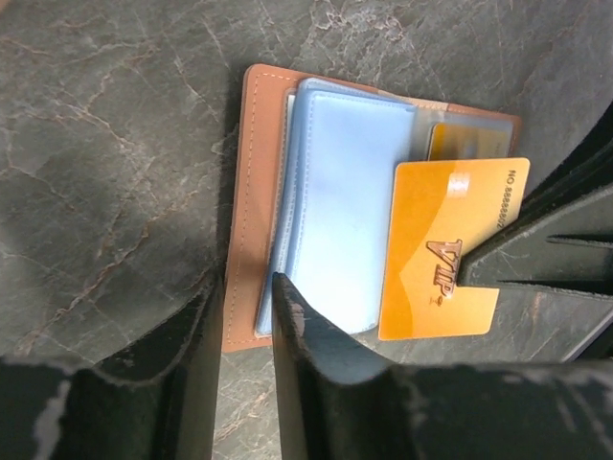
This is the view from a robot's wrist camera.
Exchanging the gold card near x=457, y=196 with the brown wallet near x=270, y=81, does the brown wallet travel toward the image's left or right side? Right.
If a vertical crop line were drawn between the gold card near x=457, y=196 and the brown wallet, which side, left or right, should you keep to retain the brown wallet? Left.
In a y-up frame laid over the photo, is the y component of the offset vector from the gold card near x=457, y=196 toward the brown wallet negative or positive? Positive.
